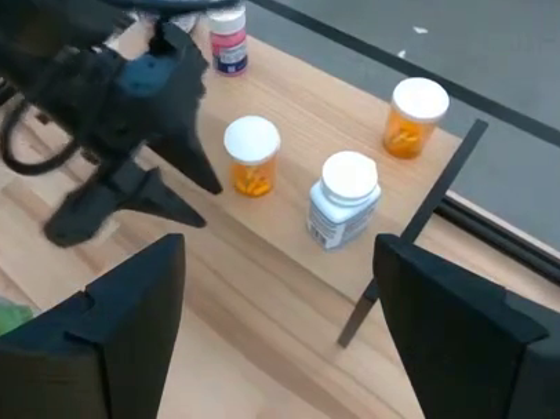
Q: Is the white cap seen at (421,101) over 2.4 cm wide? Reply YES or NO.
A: YES.
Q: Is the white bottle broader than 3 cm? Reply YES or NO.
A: YES.
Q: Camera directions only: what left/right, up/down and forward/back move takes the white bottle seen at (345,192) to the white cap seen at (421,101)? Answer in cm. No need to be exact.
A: Right: 8 cm, up: 7 cm, forward: 6 cm.
